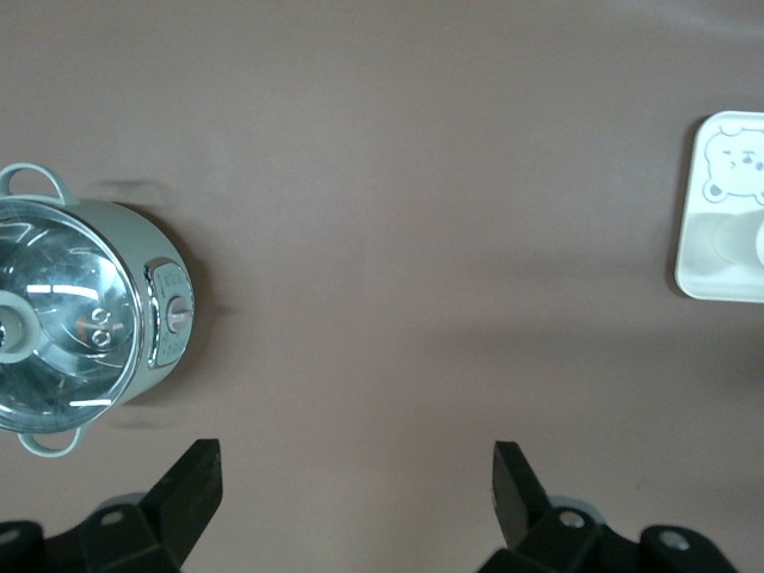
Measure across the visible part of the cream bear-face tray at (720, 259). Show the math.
Real span ~ 22.1 cm
Edges: (719, 114), (719, 300)
Apparent span = 300 - 114 = 186 px
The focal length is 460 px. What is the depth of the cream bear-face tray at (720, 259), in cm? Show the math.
Depth = focal length * real span / apparent span = 460 * 22.1 / 186 = 54.7 cm
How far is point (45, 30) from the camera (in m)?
0.553
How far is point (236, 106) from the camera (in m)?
0.559
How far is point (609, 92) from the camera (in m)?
0.544
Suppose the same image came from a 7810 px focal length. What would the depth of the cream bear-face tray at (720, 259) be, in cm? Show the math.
Depth = focal length * real span / apparent span = 7810 * 22.1 / 186 = 928.0 cm
